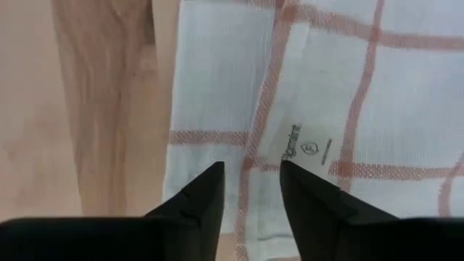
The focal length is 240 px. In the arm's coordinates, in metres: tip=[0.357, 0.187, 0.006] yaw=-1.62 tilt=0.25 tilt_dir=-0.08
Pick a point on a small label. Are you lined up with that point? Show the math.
Small label: at (301, 145)
Going straight down, the gripper lands at: (254, 170)
Offset right in the image ≈ 0.023 m
Offset up in the image ≈ 0.012 m
Image right, in the arm's axes = (cos(yaw), sin(yaw)) = (cos(-1.62), sin(-1.62)) = (-0.049, -0.999)
Image up, in the arm's axes = (-sin(yaw), cos(yaw)) = (0.999, -0.049)
Move = offset right · image right + offset up · image up = 0.023 · (-0.049, -0.999) + 0.012 · (0.999, -0.049) = (0.011, -0.024) m
New position = tip + move = (0.357, 0.187) + (0.011, -0.024) = (0.368, 0.163) m
Length of the move = √(0.011² + (-0.024)²) = 0.026 m
Lined up (within 0.02 m)? 0.026 ≥ 0.02, so no
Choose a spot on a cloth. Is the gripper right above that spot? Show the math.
Cloth: at (341, 62)
Going straight down, the gripper lands at: (254, 170)
Offset right in the image ≈ 0.041 m
Offset up in the image ≈ 0.051 m
Image right, in the arm's axes = (cos(yaw), sin(yaw)) = (cos(-1.62), sin(-1.62)) = (-0.049, -0.999)
Image up, in the arm's axes = (-sin(yaw), cos(yaw)) = (0.999, -0.049)
Move = offset right · image right + offset up · image up = 0.041 · (-0.049, -0.999) + 0.051 · (0.999, -0.049) = (0.049, -0.043) m
New position = tip + move = (0.357, 0.187) + (0.049, -0.043) = (0.406, 0.144) m
Length of the move = √(0.049² + (-0.043)²) = 0.065 m
Lined up (within 0.02 m)? 0.065 ≥ 0.02, so no
